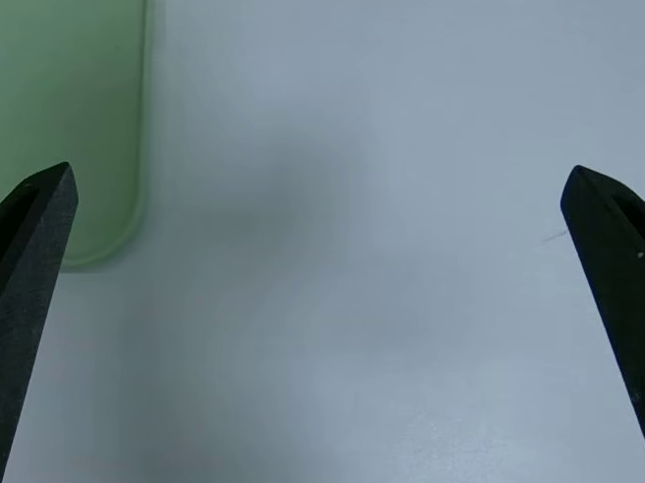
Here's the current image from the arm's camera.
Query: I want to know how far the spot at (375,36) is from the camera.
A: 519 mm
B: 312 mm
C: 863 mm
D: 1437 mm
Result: B
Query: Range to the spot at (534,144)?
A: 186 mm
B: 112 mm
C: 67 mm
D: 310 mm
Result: D
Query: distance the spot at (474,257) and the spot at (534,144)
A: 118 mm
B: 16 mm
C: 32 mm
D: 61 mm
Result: D
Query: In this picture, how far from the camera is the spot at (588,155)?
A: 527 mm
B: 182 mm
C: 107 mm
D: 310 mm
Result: D
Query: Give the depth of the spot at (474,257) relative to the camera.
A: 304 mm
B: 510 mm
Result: A
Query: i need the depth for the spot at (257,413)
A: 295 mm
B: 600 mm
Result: A
